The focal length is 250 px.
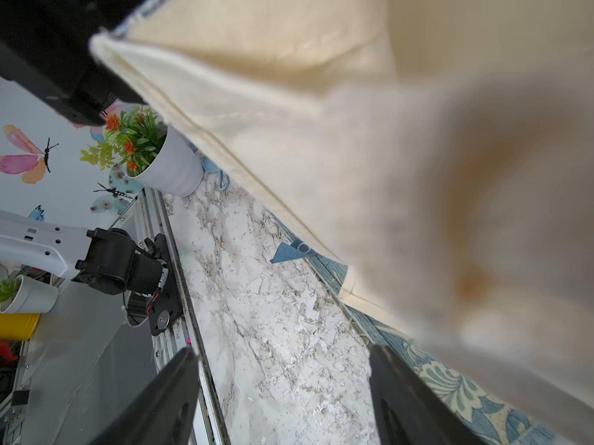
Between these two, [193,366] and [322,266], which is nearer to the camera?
[193,366]

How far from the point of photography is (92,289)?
23.27 inches

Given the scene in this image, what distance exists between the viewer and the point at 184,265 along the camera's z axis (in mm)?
476

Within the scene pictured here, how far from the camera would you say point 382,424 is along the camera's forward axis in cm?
8.6

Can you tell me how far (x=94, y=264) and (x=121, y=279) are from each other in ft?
0.155

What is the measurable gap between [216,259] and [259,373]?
19.4cm

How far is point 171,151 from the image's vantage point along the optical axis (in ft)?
1.557

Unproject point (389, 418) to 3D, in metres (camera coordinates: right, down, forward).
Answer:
(0.029, 0.059, 0.084)

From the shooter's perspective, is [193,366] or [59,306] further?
[59,306]

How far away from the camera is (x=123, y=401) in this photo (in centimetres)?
40.9

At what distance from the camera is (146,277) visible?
1.422 ft

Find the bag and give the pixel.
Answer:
(305, 116)

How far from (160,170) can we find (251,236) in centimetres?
22.6

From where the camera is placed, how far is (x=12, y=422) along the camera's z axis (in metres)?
0.534

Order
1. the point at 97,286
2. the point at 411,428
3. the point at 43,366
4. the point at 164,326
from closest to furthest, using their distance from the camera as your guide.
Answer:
the point at 411,428, the point at 97,286, the point at 164,326, the point at 43,366

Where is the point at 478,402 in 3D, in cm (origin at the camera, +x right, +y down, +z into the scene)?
(15.5, 14.5, 22.8)

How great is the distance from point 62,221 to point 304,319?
26.19 inches

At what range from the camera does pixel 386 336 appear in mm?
275
